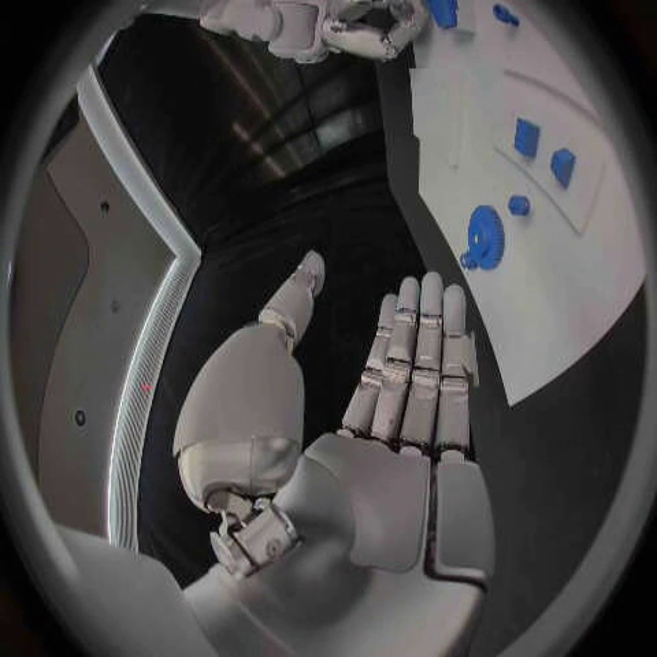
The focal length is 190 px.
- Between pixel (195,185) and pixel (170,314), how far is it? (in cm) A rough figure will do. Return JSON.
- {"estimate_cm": 84}
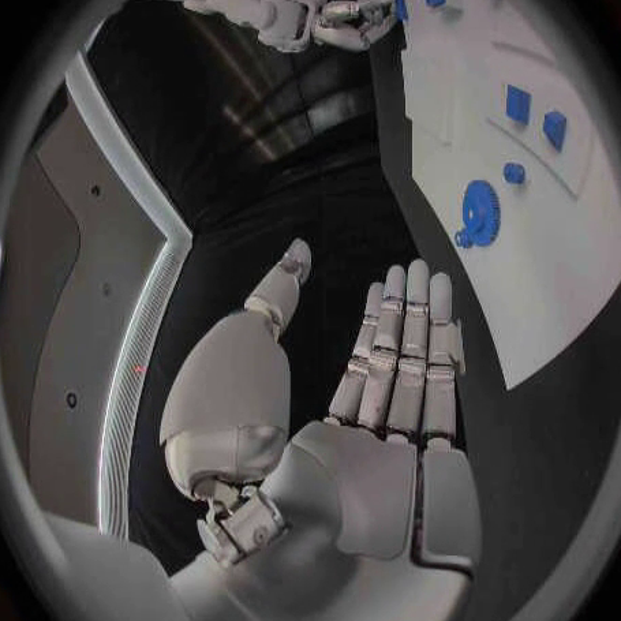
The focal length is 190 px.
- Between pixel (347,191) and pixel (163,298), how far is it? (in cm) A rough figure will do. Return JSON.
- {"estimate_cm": 147}
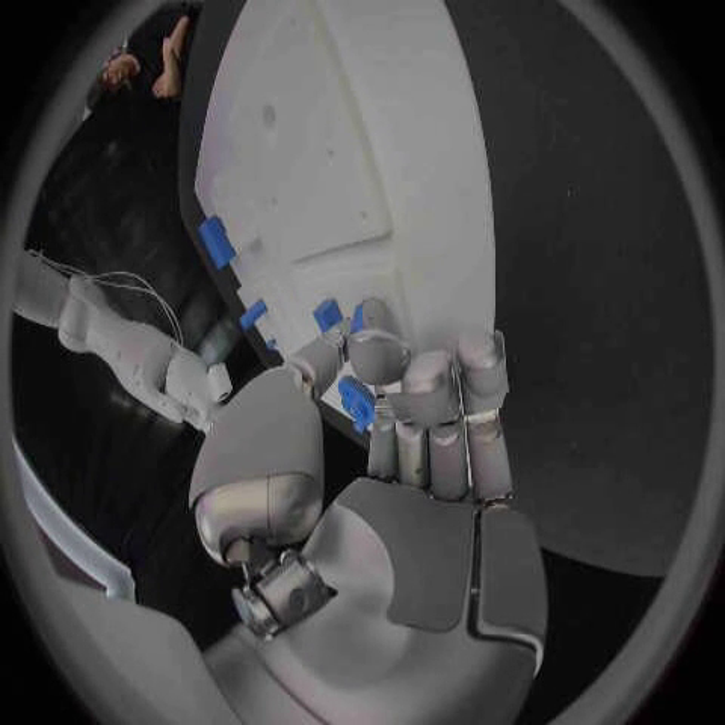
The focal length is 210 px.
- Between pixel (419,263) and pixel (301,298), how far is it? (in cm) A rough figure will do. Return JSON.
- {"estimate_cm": 13}
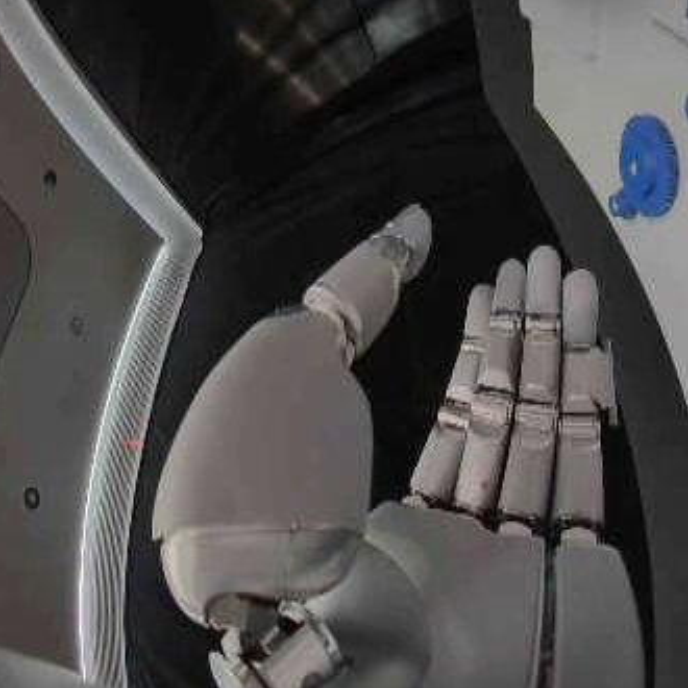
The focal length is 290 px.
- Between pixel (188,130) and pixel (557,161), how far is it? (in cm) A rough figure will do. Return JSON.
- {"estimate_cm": 167}
